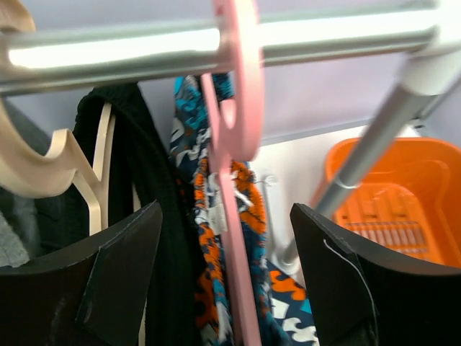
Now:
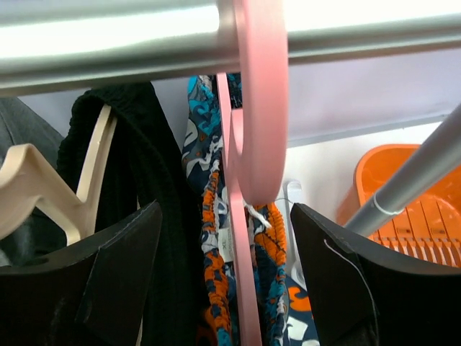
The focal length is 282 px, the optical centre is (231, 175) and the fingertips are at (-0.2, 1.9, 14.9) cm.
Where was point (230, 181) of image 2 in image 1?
[220, 160]
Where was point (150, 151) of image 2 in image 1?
[147, 142]
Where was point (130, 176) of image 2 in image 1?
[127, 167]
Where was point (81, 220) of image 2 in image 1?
[98, 196]
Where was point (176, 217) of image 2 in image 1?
[170, 199]
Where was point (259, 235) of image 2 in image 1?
[243, 213]
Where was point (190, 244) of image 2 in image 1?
[185, 219]
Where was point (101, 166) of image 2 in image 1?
[108, 155]
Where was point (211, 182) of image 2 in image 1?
[201, 167]
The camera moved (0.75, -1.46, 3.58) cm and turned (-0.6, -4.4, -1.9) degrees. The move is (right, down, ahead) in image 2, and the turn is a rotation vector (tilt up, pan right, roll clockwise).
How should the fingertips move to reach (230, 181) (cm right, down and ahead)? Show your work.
Match in image 1: (220, 160)
Lens distortion: small
Corrected for the turn = (220, 160) rotated by (0.6, 4.4, 1.9) degrees = (242, 157)
Parallax in y = 157 - 181 = -24 px
Pixels from centre = 157 - 175 = -18 px
Depth = (focal length * move down - pixels from centre * move ahead) / parallax = (282 * (-1.46) - (-18) * 3.58) / (-24) = (-411.72 - (-64.44)) / (-24) = -347.28 / (-24) = 14.5 cm
Right of the camera = (x - centre x) * depth / focal length = (230 - 231) * 14.5 / 282 = -0.1 cm
Down from the camera = (y - centre y) * depth / focal length = (181 - 175) * 14.5 / 282 = 0.3 cm
From the fingertips = (right, down, depth) - fingertips = (-0.1, 0.3, 14.5) - (-0.2, 1.9, 14.9) = (0.1, -1.6, -0.4) cm
Would closing now pinch that exact spot? maybe
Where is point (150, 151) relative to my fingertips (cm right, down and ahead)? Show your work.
Match in image 1: (147, 142)
Lens distortion: small
Corrected for the turn = (147, 142) rotated by (0.6, 4.4, 1.9) degrees = (171, 137)
Parallax in x = 171 - 150 = 21 px
Pixels from centre = 171 - 231 = -60 px
Depth = (focal length * move right - pixels from centre * move ahead) / parallax = (282 * 0.75 - (-60) * 3.58) / 21 = (211.5 - (-214.8)) / 21 = 426.3 / 21 = 20.3 cm
Right of the camera = (x - centre x) * depth / focal length = (150 - 231) * 20.3 / 282 = -5.8 cm
Down from the camera = (y - centre y) * depth / focal length = (151 - 175) * 20.3 / 282 = -1.7 cm
From the fingertips = (right, down, depth) - fingertips = (-5.8, -1.7, 20.3) - (-0.2, 1.9, 14.9) = (-5.6, -3.6, 5.4) cm
Would closing now pinch that exact spot? no
